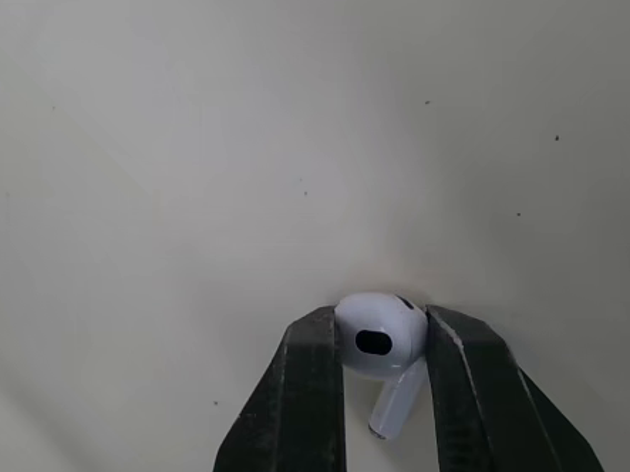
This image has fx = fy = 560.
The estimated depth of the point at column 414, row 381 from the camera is 9 cm.
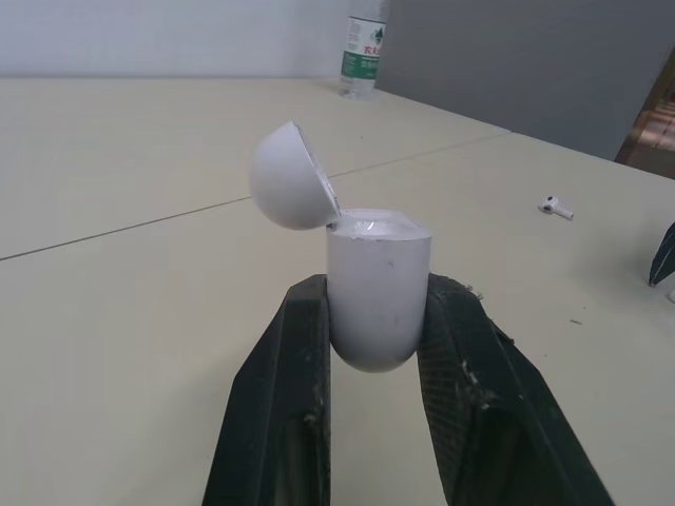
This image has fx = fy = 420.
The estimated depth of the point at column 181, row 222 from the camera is 27 cm.
